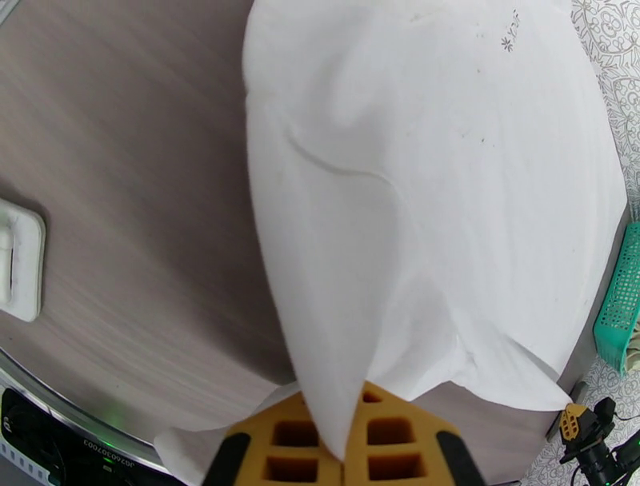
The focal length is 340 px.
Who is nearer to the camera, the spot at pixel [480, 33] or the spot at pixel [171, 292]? The spot at pixel [171, 292].
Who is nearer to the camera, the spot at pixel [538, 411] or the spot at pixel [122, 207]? The spot at pixel [122, 207].
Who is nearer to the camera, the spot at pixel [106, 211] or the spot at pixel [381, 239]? The spot at pixel [106, 211].
